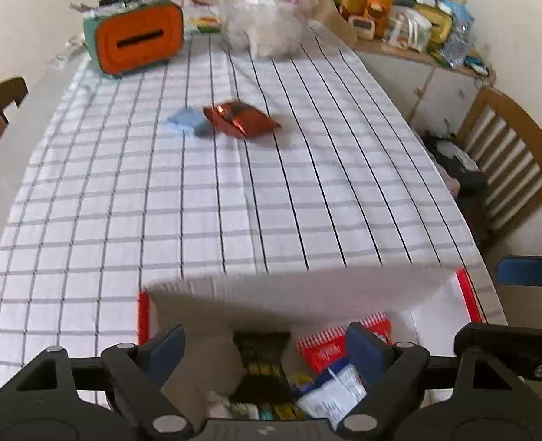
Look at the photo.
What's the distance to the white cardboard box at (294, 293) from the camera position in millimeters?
About 263 millimeters

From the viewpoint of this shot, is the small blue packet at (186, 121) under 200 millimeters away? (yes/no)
No

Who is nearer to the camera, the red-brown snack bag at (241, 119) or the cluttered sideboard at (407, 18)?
The red-brown snack bag

